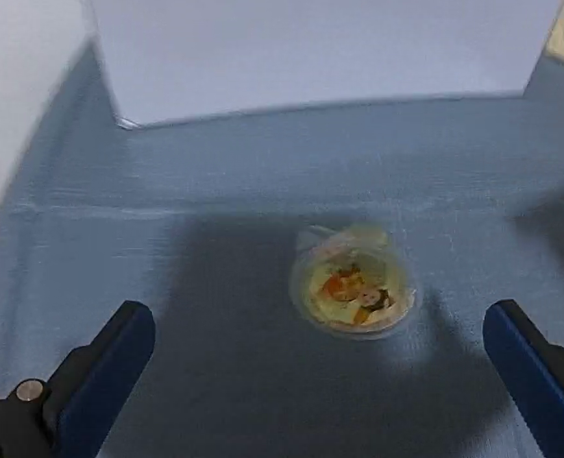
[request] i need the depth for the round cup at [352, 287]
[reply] Maybe 138 millimetres.
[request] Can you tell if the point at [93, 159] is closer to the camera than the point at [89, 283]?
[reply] No
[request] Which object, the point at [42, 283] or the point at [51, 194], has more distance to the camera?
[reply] The point at [51, 194] is farther.
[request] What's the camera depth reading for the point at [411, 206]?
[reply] Its depth is about 188 millimetres.
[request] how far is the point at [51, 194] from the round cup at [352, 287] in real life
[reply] It's about 161 millimetres.
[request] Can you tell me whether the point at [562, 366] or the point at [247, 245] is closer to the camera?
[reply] Should be the point at [562, 366].
